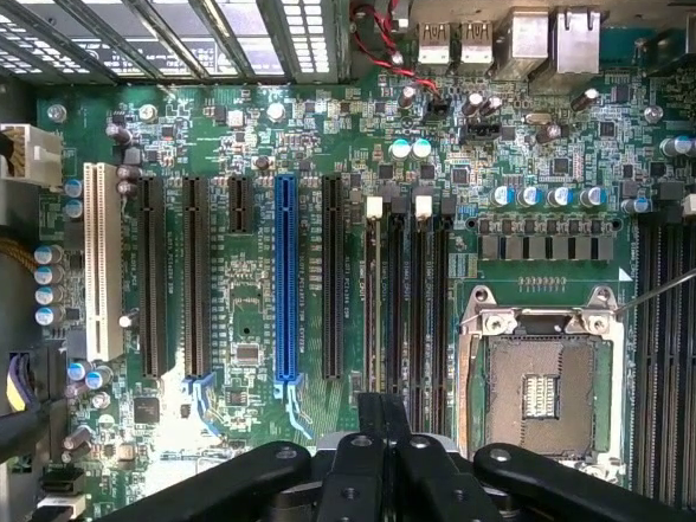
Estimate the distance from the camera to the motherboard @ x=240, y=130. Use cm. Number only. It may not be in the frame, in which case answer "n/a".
21.2

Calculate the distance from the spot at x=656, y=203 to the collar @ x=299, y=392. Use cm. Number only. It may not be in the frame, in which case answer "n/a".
n/a

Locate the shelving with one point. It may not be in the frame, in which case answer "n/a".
n/a

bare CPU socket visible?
yes

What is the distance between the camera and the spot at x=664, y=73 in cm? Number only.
20.9

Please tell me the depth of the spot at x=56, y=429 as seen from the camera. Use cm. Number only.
20.5

